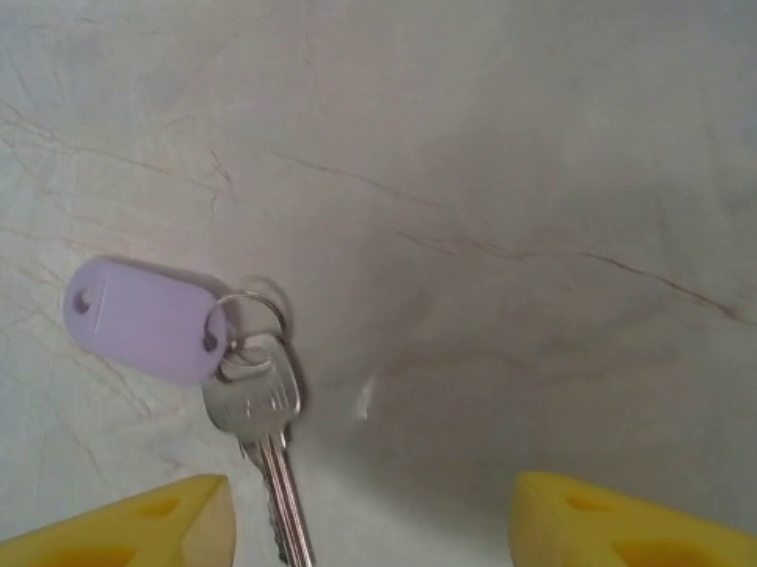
Input: In image coordinates where y increases downward, which object has the smaller y value: the lilac key seen at (135, 317) or the silver key seen at (253, 404)?
Output: The lilac key
Input: To push the lilac key seen at (135, 317) toward the silver key seen at (253, 404), which side of the lilac key seen at (135, 317) does my hand go on, right or left, from the camera's view?
Output: Left
Input: To set a block down between the lilac key seen at (135, 317) and the silver key seen at (253, 404) in the image, which side of the lilac key seen at (135, 317) should it go on, right or left?
Output: Right
Input: Which of the silver key seen at (253, 404) or the lilac key seen at (135, 317) leaves more empty space between itself and the top of the image?
Output: The silver key
